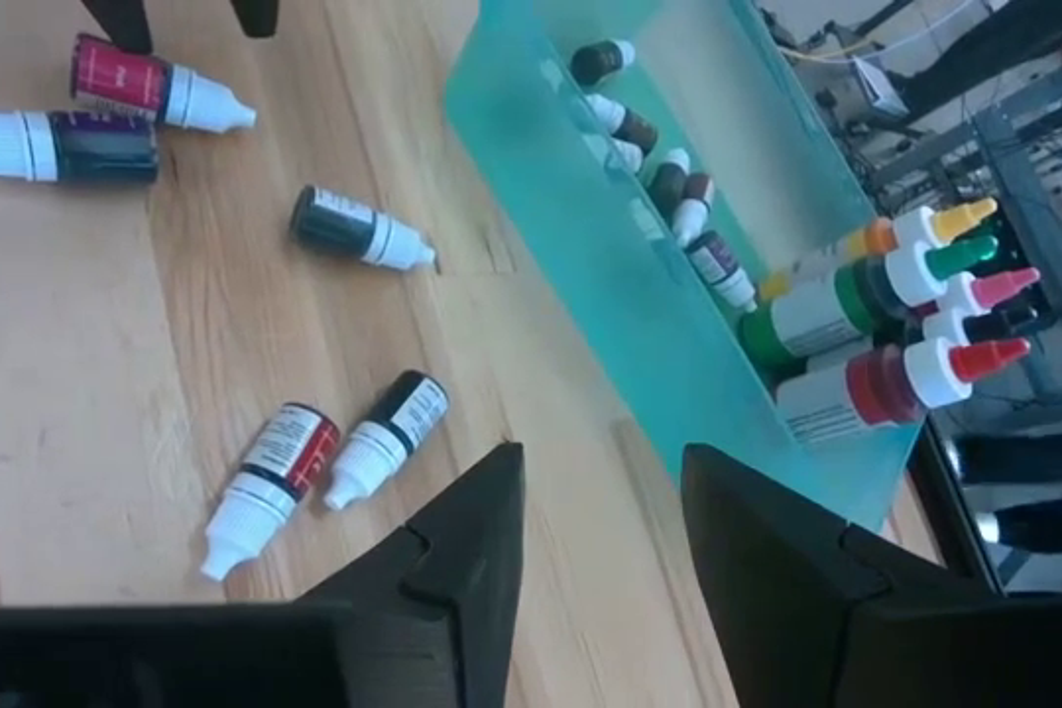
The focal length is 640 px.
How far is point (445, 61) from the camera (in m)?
0.283
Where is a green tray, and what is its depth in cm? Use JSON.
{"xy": [708, 81], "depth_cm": 37.6}
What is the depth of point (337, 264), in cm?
21.9
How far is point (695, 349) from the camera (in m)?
0.237
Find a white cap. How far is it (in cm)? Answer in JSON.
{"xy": [207, 109], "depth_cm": 19.5}
